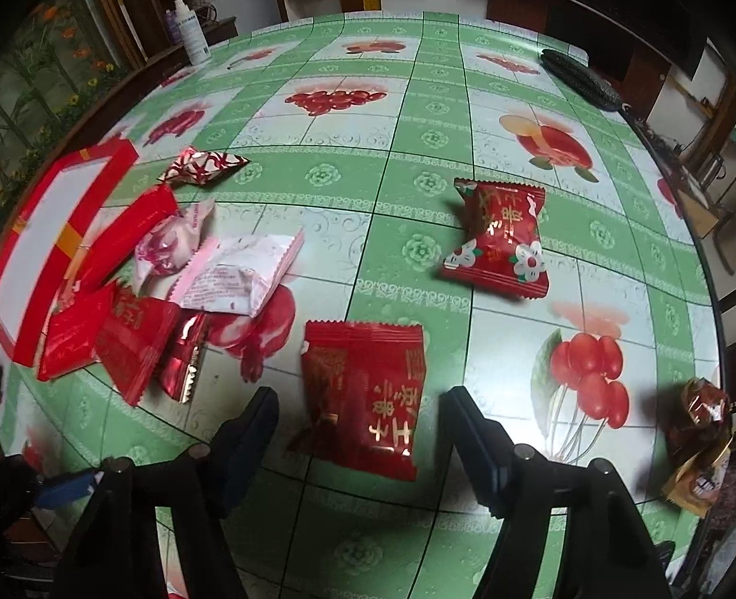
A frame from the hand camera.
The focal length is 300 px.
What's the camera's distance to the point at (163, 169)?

21 centimetres.

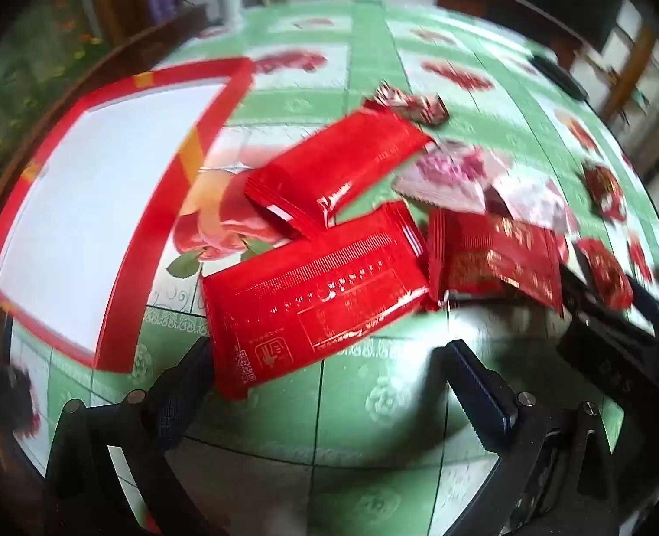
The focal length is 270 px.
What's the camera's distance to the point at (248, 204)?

14 centimetres.

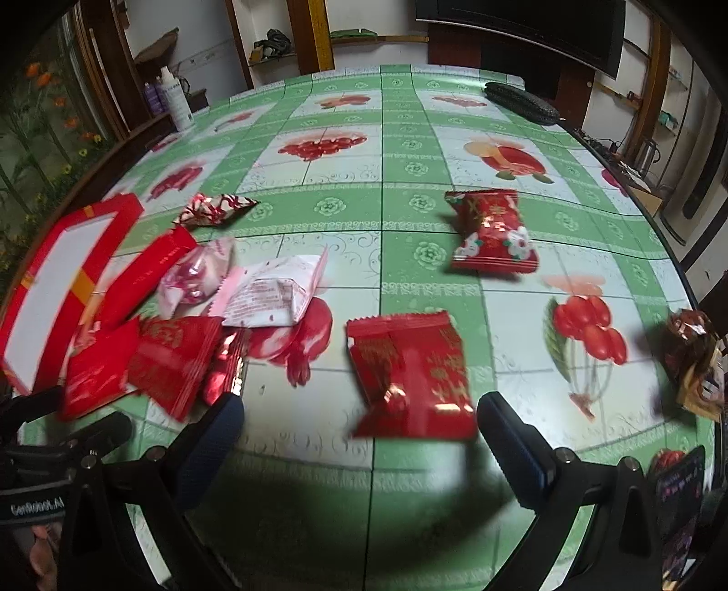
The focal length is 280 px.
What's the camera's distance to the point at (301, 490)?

10 centimetres.

